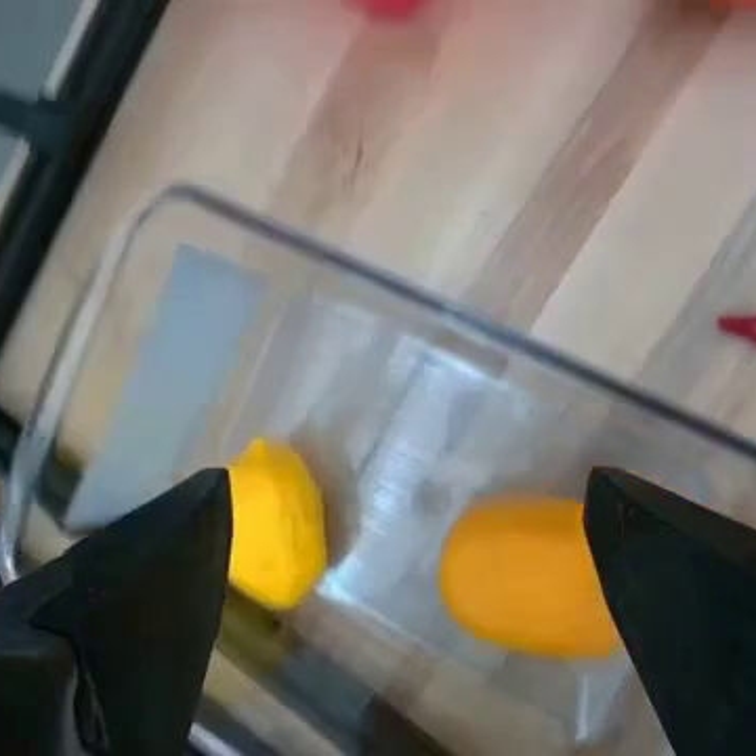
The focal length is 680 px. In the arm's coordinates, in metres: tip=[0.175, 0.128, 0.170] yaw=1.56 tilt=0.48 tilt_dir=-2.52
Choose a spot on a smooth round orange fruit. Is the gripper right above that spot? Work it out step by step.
Smooth round orange fruit: at (519, 584)
Where the gripper would land: (501, 445)
Error right in the picture ~ 0.010 m
Error up in the picture ~ -0.045 m
Picture right, in the arm's axes = (cos(yaw), sin(yaw)) = (cos(1.56), sin(1.56)) = (0.011, 1.000)
Picture up, in the arm's axes = (-sin(yaw), cos(yaw)) = (-1.000, 0.011)
Move = error right * picture right + error up * picture up = 0.010 * (0.011, 1.000) + (-0.045) * (-1.000, 0.011) = (0.045, 0.010) m
Target = tip + move = (0.175, 0.128) + (0.045, 0.010) = (0.220, 0.138) m
Distance to move = sqrt(0.045**2 + 0.010**2) = 0.046 m
Lined up (within 0.02 m)? 0.046 >= 0.02, so no
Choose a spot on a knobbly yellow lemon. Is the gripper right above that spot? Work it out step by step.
Knobbly yellow lemon: at (278, 557)
Where the gripper would land: (501, 445)
Error right in the picture ~ -0.083 m
Error up in the picture ~ -0.044 m
Picture right, in the arm's axes = (cos(yaw), sin(yaw)) = (cos(1.56), sin(1.56)) = (0.011, 1.000)
Picture up, in the arm's axes = (-sin(yaw), cos(yaw)) = (-1.000, 0.011)
Move = error right * picture right + error up * picture up = -0.083 * (0.011, 1.000) + (-0.044) * (-1.000, 0.011) = (0.043, -0.083) m
Target = tip + move = (0.175, 0.128) + (0.043, -0.083) = (0.218, 0.045) m
Distance to move = sqrt(0.043**2 + (-0.083)**2) = 0.093 m
Lined up (within 0.02 m)? 0.093 >= 0.02, so no
